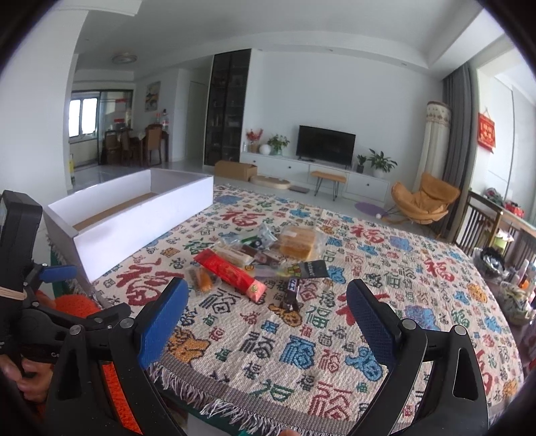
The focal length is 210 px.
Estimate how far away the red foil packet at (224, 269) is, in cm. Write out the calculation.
Physical size ≈ 13.2 cm
Endpoints: (199, 252), (262, 295)
Size in the image = √((262 − 199)² + (295 − 252)²) = 76 px
Distance from the camera = focal length × physical size ÷ size in the image = 210 × 13.2 ÷ 76 = 36.5 cm
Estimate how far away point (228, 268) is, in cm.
33.8
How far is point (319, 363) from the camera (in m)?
0.221
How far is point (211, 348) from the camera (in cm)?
23.0
